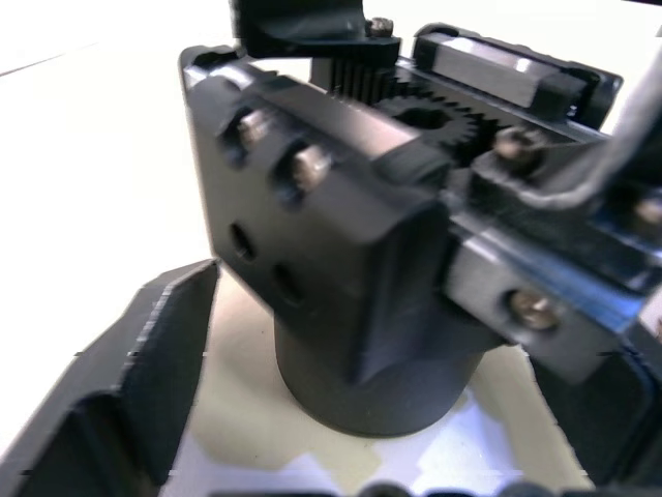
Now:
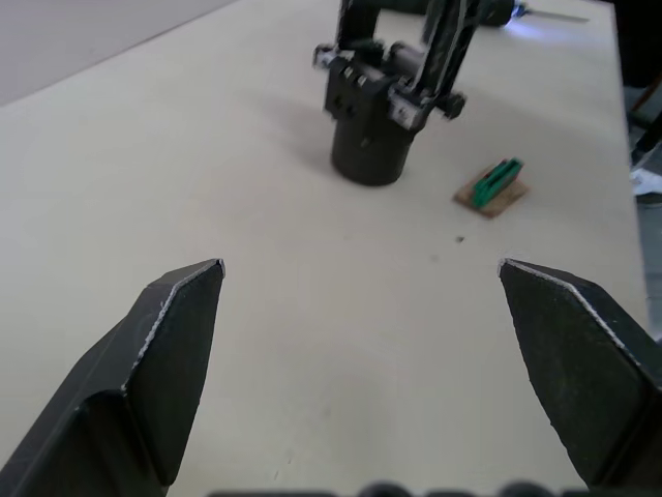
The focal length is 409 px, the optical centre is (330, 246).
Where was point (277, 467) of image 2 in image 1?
out of view
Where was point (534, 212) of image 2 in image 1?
out of view
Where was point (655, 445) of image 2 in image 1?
on the gripper
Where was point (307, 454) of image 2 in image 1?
out of view
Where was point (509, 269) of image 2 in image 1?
on the gripper
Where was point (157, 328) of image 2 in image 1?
on the gripper
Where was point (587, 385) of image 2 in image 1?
on the gripper
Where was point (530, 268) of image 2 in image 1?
on the gripper
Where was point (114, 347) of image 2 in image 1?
on the gripper
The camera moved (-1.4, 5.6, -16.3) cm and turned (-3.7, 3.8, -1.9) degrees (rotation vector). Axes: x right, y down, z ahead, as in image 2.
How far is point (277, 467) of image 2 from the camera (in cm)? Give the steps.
In image 1: out of view, so can't triangulate
Depth ≈ 14.0 cm
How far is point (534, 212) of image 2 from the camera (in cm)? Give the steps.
In image 1: out of view, so can't triangulate
Depth ≈ 26.3 cm
